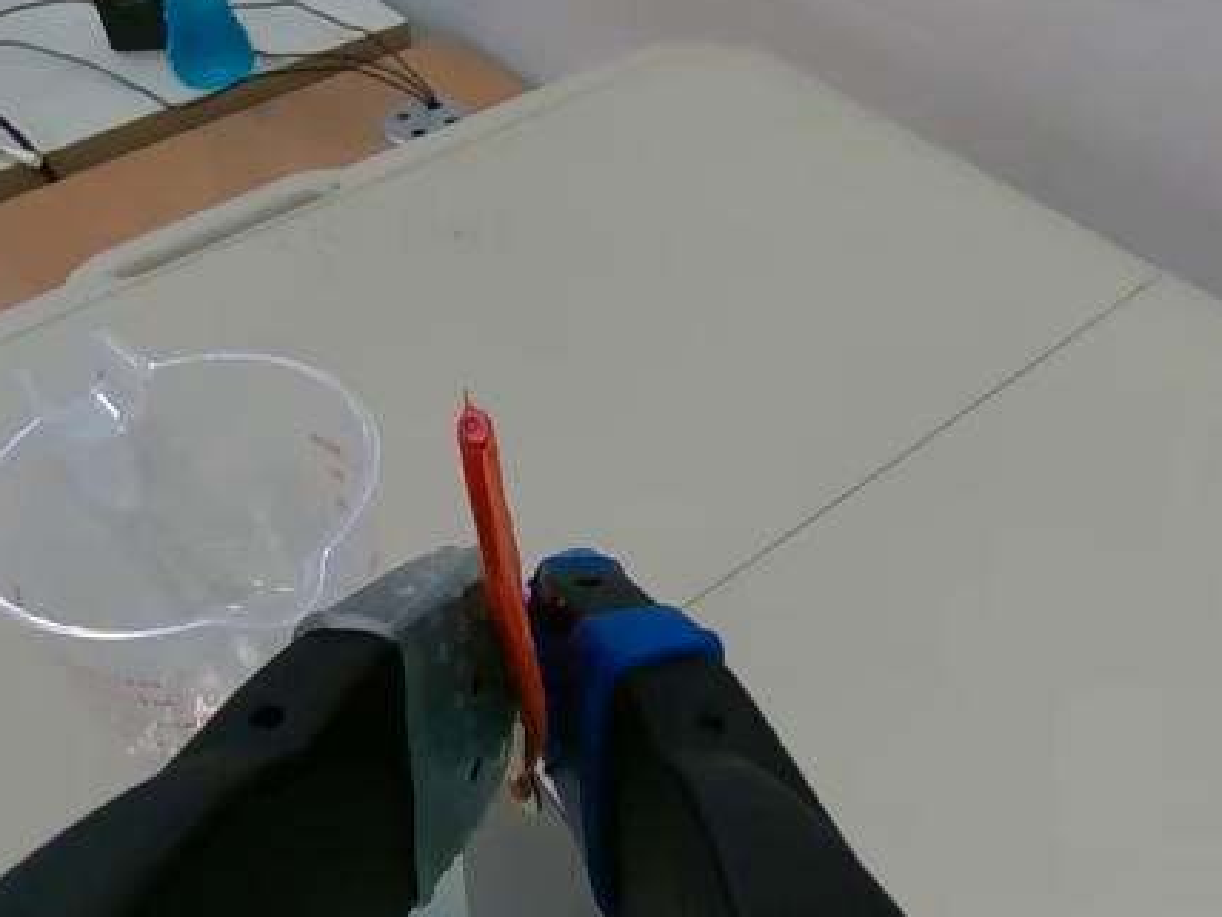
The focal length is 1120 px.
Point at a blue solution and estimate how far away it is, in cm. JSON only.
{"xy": [204, 38], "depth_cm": 91.9}
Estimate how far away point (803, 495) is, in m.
0.375
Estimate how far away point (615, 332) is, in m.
0.426
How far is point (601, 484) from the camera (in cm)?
37.7
